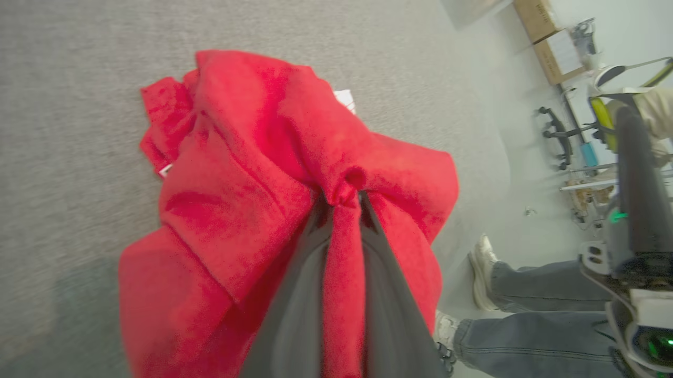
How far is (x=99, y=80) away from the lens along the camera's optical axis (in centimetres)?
11.7

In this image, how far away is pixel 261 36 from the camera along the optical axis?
0.617 feet

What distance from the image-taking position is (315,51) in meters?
0.220

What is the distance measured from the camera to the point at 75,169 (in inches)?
4.16

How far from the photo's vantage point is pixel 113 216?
0.111 metres

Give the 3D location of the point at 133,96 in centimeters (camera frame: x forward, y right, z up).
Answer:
(12.4, -10.1, 4.3)

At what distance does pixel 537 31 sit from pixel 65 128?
3488mm

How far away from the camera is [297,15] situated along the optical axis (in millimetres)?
218

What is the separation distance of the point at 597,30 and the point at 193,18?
3.577 meters

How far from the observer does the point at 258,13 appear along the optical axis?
0.192 meters

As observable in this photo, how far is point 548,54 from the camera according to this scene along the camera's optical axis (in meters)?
2.481

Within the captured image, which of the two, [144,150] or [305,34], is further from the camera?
[305,34]

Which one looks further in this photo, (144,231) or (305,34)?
(305,34)

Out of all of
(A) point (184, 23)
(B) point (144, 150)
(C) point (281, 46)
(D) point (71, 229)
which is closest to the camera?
(D) point (71, 229)

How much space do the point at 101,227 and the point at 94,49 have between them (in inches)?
3.41

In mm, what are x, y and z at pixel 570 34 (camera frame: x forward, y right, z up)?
(2366, 2275, 1447)

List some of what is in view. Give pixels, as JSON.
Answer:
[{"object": "red cloth", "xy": [252, 174]}]
